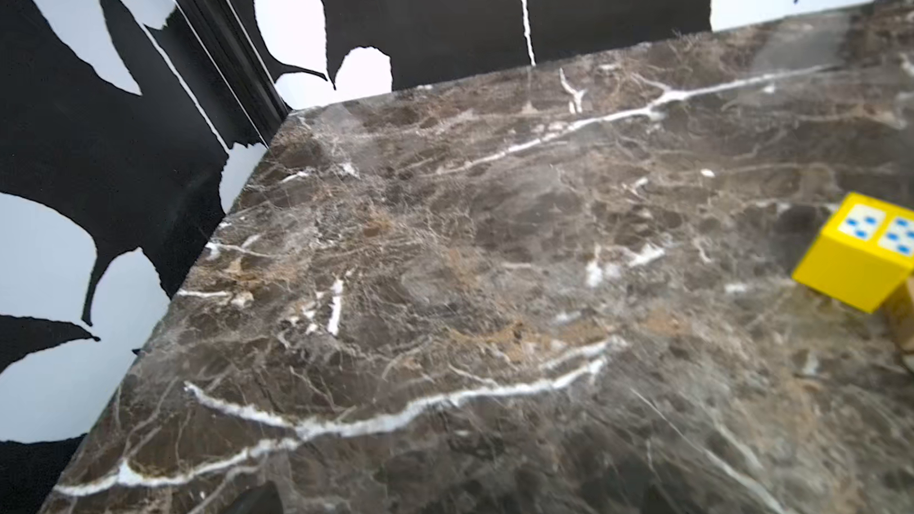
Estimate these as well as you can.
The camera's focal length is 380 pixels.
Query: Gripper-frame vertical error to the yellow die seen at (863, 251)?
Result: Up: 3.3 cm
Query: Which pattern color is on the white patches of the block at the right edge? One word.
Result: Blue
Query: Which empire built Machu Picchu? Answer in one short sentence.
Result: The Inca Empire built Machu Picchu.
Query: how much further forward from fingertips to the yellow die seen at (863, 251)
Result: 7.4 cm
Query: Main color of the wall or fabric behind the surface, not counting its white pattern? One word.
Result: Black
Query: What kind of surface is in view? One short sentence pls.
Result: It's a brown marble-look surface with white veins.
